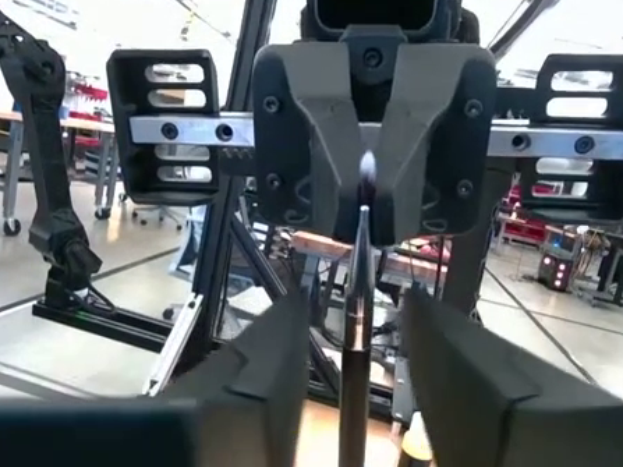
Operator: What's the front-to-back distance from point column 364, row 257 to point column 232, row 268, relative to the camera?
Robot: 579 mm
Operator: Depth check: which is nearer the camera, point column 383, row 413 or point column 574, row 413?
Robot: Point column 574, row 413
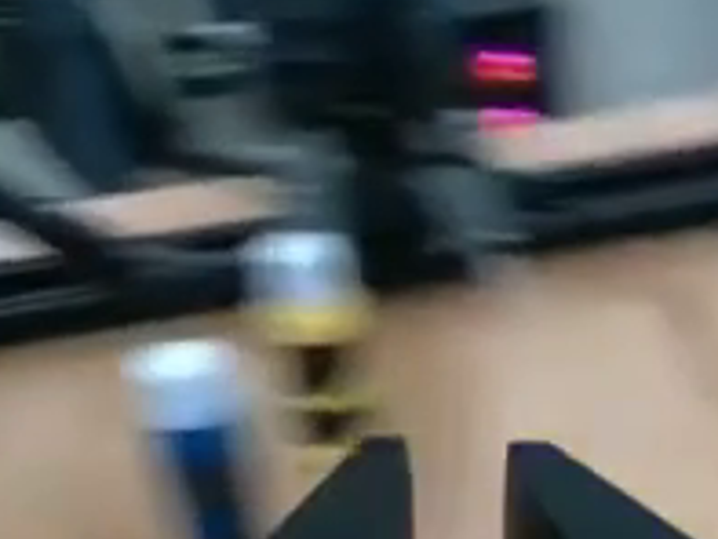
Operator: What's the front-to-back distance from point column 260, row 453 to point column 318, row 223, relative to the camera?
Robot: 139 mm
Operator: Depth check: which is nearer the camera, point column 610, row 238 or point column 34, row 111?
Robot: Point column 610, row 238
